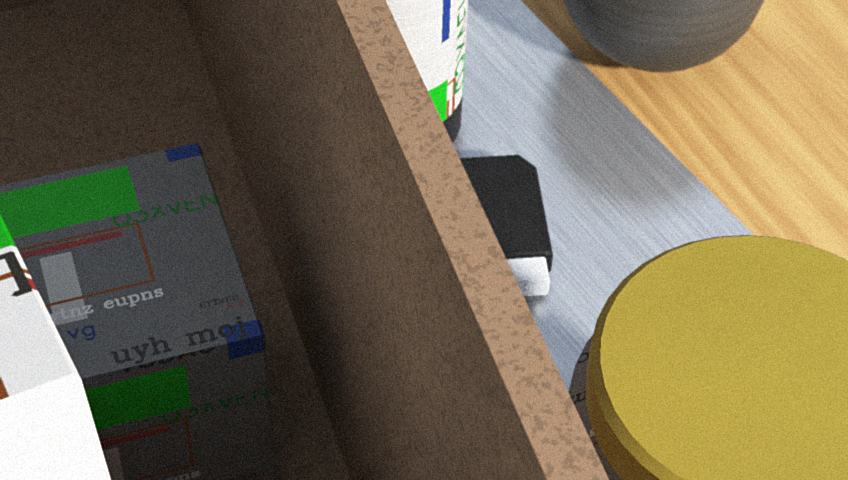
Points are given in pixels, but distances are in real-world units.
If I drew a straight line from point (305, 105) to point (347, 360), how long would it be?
about 66 mm
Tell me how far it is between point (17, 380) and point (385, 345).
about 114 mm
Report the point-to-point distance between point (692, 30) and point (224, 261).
about 184 mm
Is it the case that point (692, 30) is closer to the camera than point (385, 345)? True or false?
false
